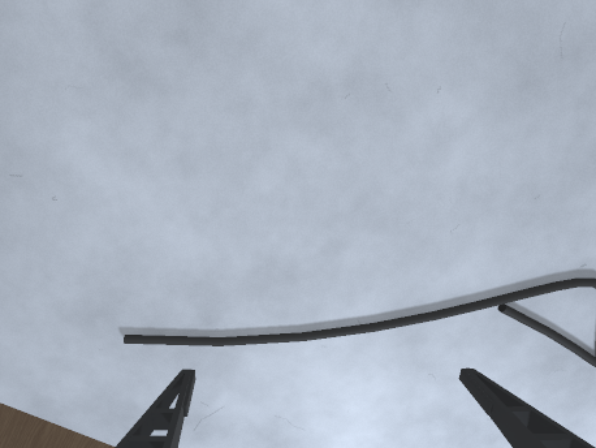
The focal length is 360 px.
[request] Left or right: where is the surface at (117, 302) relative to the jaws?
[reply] Left.
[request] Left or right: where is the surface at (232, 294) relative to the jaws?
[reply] Left.
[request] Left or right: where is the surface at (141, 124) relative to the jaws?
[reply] Left.
